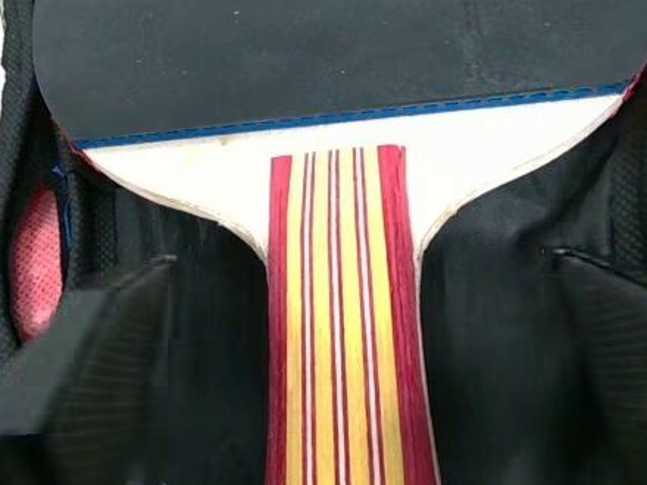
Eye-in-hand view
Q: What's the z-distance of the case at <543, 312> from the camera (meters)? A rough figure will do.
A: 0.11 m, roughly.
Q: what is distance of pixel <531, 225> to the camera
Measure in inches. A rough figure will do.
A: Maybe 5 in.
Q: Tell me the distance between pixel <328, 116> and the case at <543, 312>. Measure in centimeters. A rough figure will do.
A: About 6 cm, straight-line.
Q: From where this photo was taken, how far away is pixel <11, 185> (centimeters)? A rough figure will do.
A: Roughly 14 cm from the viewpoint.
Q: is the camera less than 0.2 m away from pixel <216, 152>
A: Yes
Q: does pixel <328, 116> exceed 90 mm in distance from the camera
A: Yes
